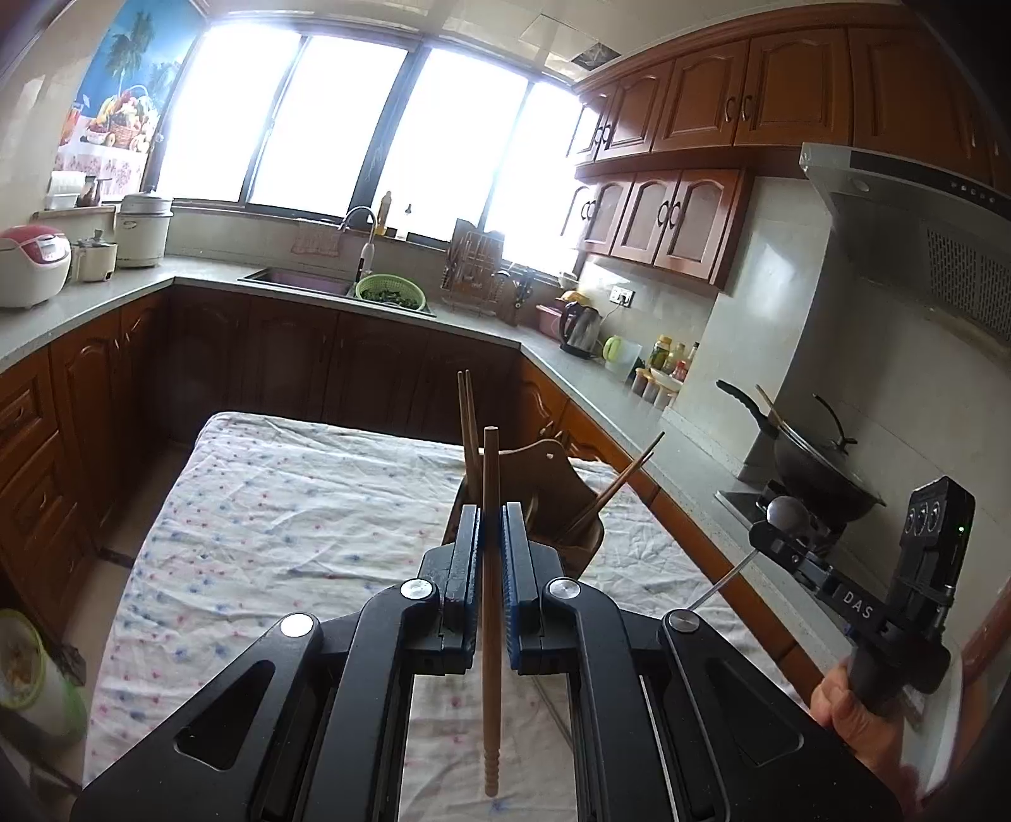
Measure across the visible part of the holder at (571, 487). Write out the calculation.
Physical span ≈ 13.4 cm
Edges: (515, 449), (593, 557)
Span in pixels = √((593 − 515)² + (557 − 449)²) = 133 px
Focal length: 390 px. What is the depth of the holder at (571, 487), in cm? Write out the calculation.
Distance from the camera = focal length × physical span / span in pixels = 390 × 13.4 / 133 = 39.3 cm
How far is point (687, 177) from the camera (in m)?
1.07
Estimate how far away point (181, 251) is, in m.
1.42
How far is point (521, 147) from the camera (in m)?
1.84
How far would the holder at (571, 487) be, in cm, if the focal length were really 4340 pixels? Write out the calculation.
Distance from the camera = focal length × physical span / span in pixels = 4340 × 13.4 / 133 = 437.3 cm
